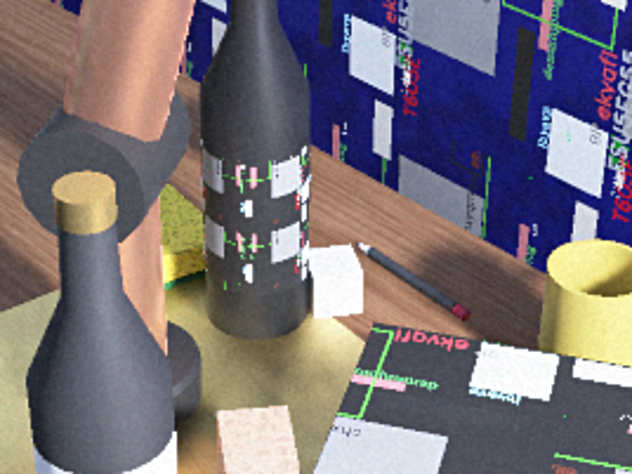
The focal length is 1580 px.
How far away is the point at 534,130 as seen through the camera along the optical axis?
4.944ft

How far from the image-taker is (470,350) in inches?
40.82

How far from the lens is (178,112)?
39.10 inches

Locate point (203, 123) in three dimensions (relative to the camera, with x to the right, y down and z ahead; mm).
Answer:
(-76, -77, 1074)

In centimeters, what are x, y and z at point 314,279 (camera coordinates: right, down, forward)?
(-0.1, 3.1, 115.2)

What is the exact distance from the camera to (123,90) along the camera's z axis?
92.0 centimetres

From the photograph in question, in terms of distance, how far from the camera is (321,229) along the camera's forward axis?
1272 millimetres

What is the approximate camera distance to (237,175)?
1073 millimetres

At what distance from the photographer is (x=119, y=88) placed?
36.19 inches

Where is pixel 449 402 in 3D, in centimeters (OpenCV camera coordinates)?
(8.3, 10.3, 99.2)

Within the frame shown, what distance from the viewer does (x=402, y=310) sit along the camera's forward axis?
3.881 ft

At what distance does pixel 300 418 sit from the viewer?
3.532 ft
